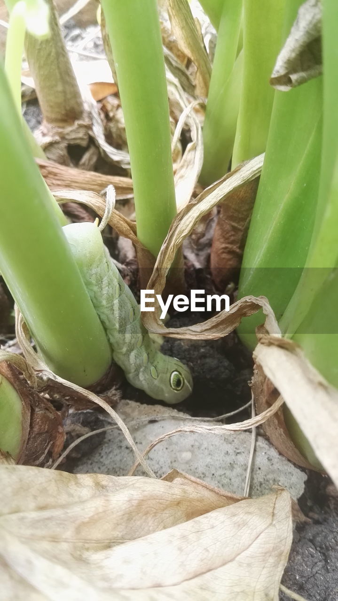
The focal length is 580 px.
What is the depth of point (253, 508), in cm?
16.1
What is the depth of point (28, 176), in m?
0.141
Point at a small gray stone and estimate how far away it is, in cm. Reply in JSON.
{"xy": [192, 453], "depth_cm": 20.7}
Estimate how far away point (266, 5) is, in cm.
16.9
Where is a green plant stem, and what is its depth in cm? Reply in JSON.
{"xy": [283, 203], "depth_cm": 17.6}
